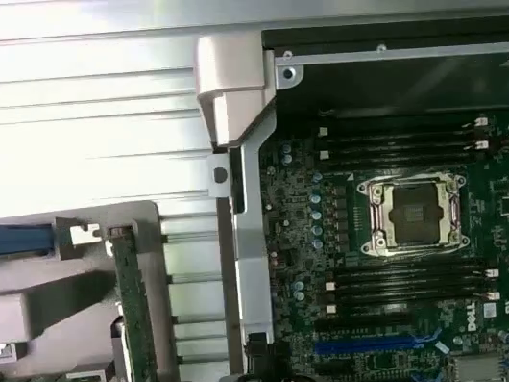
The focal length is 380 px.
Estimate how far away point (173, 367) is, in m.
0.367
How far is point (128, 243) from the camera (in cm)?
31.2
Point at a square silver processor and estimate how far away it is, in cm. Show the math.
Location: (415, 220)
Edges: (370, 217), (459, 211)
Span in pixels = sqrt((459 - 370)^2 + (217 - 211)^2) = 89 px
Physical span ≈ 8.4 cm
Distance from the camera = focal length * physical span / span in pixels = 380 * 8.4 / 89 = 35.9 cm
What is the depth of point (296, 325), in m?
0.353
